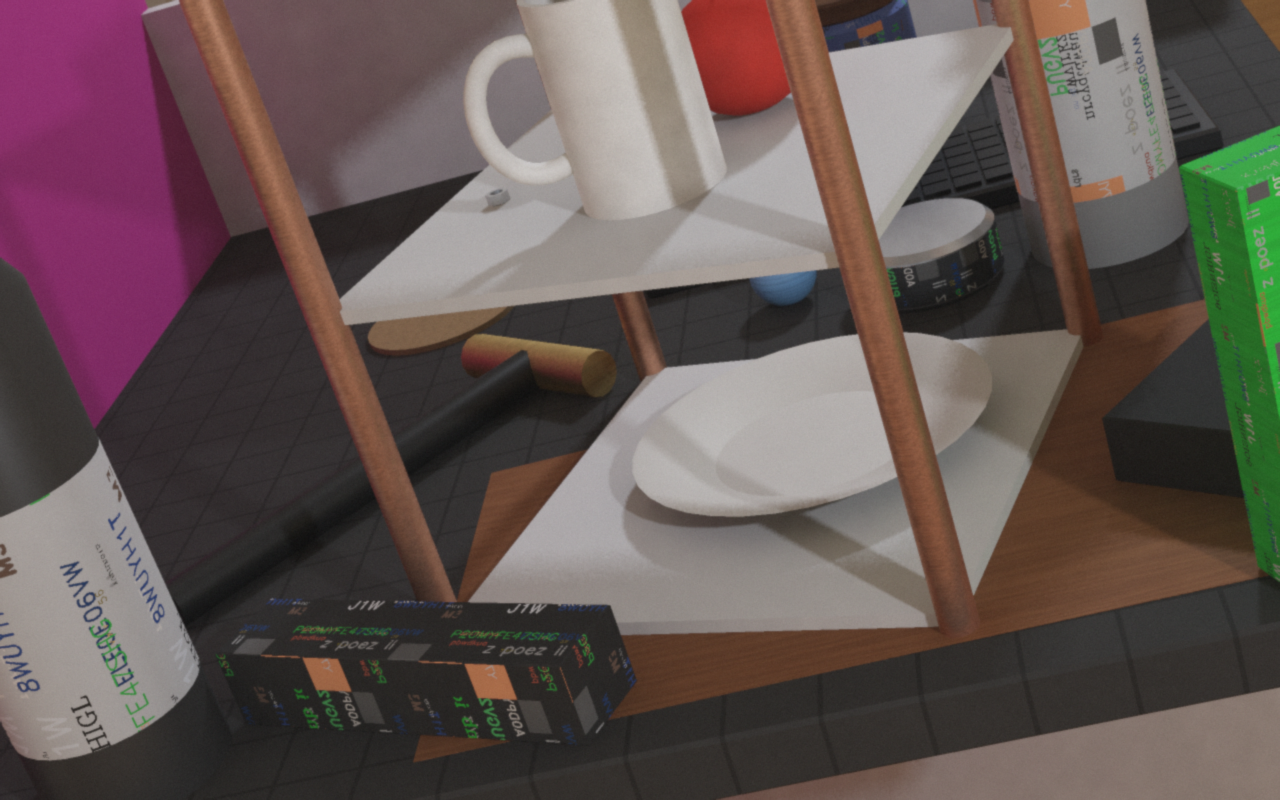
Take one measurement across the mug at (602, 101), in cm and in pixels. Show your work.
Actual size ≈ 10.1 cm
Opposite edges: (473, 139), (698, 73)
Apparent size = √((698 − 473)² + (139 − 73)²) = 234 px
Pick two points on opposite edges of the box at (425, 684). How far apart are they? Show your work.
Actual size ≈ 5.9 cm
Opposite edges: (424, 734), (427, 601)
Apparent size = √((427 − 424)² + (734 − 601)²) = 133 px
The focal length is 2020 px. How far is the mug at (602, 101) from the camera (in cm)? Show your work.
Depth = focal length × actual size ÷ apparent size = 2020 × 10.1 ÷ 234 = 87.2 cm
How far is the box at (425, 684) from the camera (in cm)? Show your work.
Depth = focal length × actual size ÷ apparent size = 2020 × 5.9 ÷ 133 = 89.6 cm
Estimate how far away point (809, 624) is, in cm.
86.0
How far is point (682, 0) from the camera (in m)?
1.559
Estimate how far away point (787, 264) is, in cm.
77.7
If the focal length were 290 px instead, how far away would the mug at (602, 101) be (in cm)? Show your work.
Depth = focal length × actual size ÷ apparent size = 290 × 10.1 ÷ 234 = 12.5 cm
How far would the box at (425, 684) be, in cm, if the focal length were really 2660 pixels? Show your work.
Depth = focal length × actual size ÷ apparent size = 2660 × 5.9 ÷ 133 = 118.0 cm
